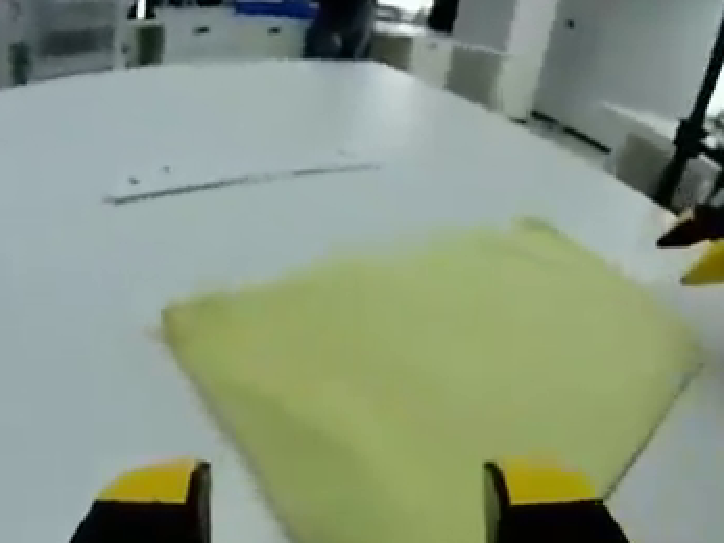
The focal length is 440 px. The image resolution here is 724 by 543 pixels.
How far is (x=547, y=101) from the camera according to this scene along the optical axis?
15.024ft

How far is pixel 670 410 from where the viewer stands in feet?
0.798

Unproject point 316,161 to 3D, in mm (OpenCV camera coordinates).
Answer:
(-48, -117, 461)

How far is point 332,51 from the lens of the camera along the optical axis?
7.284ft

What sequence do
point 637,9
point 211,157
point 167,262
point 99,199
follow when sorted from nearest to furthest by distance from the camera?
point 167,262, point 99,199, point 211,157, point 637,9

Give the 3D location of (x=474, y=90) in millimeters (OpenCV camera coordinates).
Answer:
(1077, -1710, 3870)

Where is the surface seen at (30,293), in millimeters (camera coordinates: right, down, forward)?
(-214, 13, 227)

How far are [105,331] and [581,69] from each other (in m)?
5.248

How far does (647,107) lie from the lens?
3.696 metres

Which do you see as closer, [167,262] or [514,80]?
[167,262]

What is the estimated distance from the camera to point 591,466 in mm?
201

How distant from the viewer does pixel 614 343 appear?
29.0cm

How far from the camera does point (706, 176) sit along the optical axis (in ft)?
5.205

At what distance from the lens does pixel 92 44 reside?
1.599 meters

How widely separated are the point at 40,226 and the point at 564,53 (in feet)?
17.483

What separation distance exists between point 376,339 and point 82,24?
216.1 cm

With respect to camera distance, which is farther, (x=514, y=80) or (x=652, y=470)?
(x=514, y=80)

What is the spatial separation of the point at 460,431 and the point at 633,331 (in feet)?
0.658

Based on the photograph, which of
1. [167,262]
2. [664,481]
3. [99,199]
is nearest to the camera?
[664,481]

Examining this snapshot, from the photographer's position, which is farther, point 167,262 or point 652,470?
point 167,262

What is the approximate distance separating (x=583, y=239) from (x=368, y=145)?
0.276 meters

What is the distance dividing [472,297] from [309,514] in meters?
0.190

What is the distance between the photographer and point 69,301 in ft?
0.759
